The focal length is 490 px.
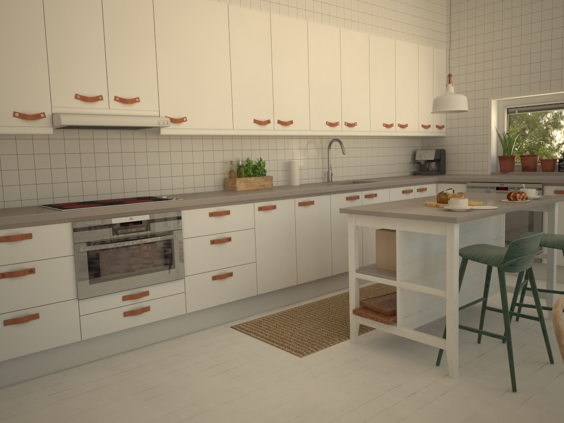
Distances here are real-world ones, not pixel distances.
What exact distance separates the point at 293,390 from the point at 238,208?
1.42 meters

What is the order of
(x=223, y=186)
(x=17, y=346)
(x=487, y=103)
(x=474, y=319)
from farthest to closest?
(x=487, y=103) > (x=223, y=186) > (x=474, y=319) > (x=17, y=346)

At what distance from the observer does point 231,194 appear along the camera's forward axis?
361 centimetres

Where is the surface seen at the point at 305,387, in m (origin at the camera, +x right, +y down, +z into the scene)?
(0.12, 0.93, 2.53)

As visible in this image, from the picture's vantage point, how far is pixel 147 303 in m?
3.09

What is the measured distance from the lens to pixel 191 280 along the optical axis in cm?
329

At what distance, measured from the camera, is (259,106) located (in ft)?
12.6

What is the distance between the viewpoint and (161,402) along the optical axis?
2.43 metres

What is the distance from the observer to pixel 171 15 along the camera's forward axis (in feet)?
10.9

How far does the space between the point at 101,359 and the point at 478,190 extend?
12.0ft

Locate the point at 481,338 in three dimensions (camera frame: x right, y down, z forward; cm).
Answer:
(123, 80, 301)

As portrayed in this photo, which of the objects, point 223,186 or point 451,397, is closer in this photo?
point 451,397

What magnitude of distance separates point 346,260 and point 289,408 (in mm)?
2087

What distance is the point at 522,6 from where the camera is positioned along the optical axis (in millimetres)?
4841

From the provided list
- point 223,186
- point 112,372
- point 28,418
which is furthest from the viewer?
point 223,186

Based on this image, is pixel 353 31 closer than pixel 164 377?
No

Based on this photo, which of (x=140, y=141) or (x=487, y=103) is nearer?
(x=140, y=141)

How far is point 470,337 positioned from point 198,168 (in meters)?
2.34

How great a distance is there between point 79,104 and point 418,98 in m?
3.53

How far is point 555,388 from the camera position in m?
2.43

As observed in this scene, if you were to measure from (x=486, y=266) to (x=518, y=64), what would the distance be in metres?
2.55

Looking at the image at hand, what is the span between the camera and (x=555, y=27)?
182 inches

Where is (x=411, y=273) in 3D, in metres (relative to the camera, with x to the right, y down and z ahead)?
(0.76, 0.39, 2.87)
